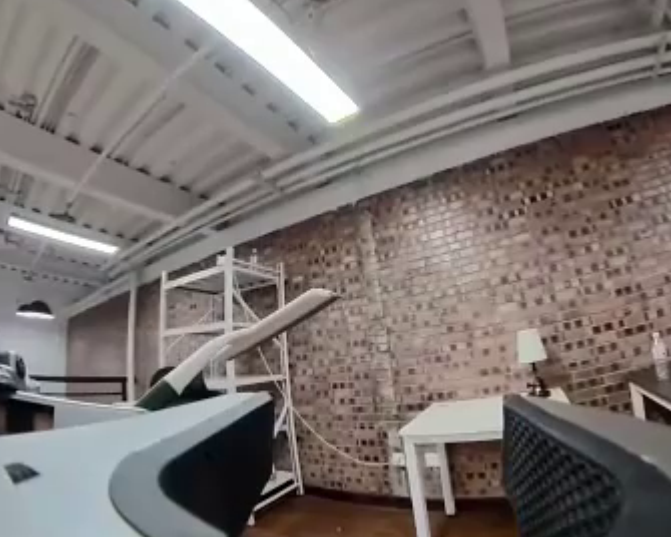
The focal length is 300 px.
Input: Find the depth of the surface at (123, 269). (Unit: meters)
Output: Approx. 4.305 m.
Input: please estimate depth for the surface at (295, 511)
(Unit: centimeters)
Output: Approx. 195.7 cm.
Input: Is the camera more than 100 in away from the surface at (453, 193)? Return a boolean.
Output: False
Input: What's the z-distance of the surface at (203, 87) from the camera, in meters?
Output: Approx. 1.709 m.
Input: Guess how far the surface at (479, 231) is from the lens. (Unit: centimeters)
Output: Approx. 188.3 cm.
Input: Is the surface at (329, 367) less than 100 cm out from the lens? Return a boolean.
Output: False
